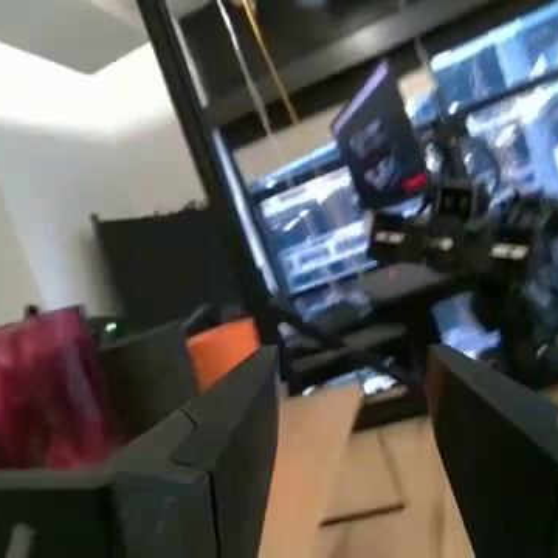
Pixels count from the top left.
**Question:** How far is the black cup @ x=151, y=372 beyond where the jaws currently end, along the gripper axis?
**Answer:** 186 mm

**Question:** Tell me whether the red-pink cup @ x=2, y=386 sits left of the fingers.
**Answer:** yes

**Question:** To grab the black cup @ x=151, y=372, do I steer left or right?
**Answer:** left

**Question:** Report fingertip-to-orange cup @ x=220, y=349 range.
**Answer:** 351 mm

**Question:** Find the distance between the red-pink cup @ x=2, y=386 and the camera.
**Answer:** 235 mm

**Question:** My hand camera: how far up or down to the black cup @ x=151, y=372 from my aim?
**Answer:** 114 mm down

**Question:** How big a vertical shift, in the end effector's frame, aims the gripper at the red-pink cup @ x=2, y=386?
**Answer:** 74 mm down

